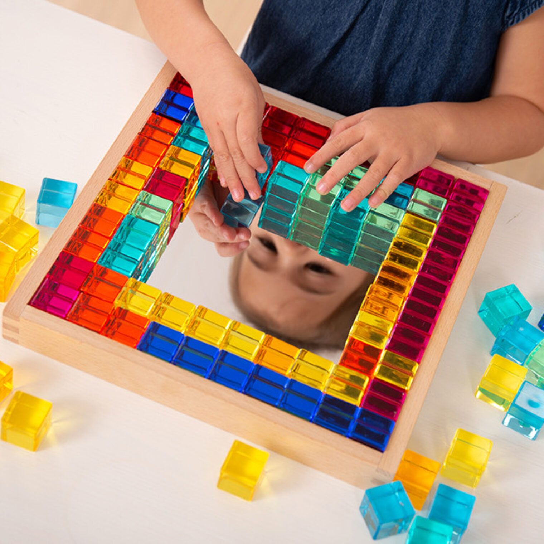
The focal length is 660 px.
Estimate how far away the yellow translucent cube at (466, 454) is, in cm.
66.4
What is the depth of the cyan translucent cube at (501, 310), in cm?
75.0
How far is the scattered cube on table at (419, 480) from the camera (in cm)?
65.0
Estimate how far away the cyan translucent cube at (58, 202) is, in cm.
73.6
